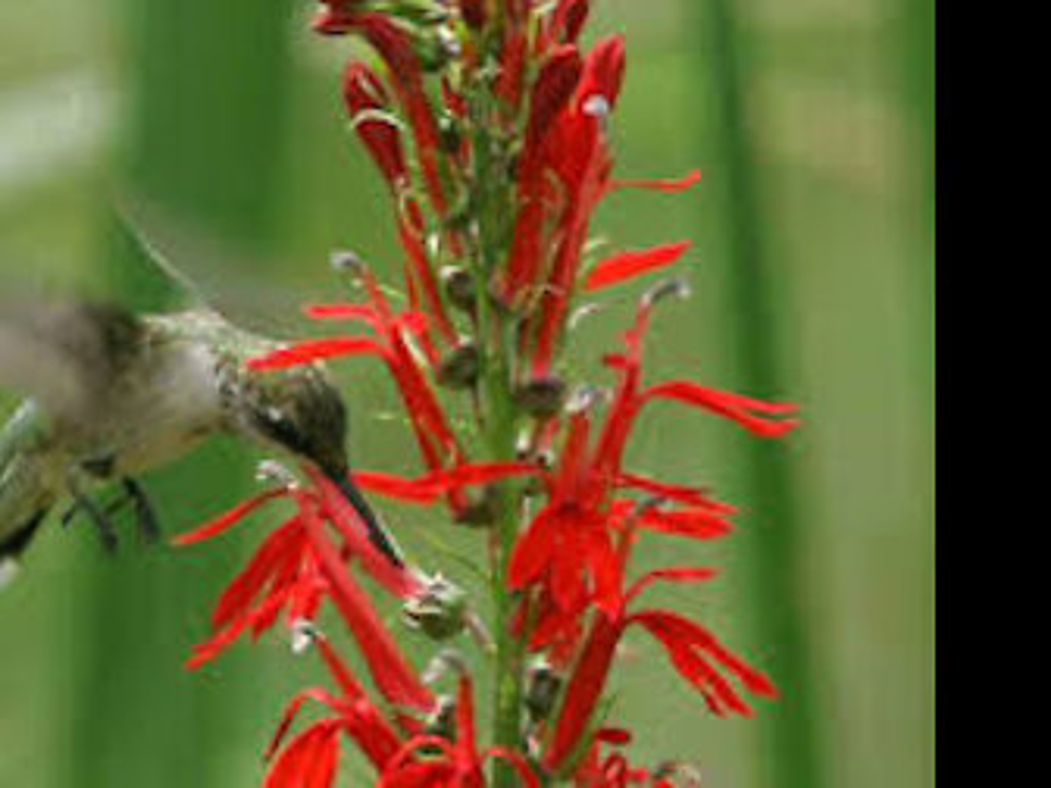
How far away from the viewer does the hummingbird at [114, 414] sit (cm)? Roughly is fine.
approx. 58cm
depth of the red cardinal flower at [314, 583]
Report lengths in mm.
approx. 512mm
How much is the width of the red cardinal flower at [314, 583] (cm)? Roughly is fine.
approx. 3cm
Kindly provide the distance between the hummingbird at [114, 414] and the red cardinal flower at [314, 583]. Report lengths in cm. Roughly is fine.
approx. 8cm
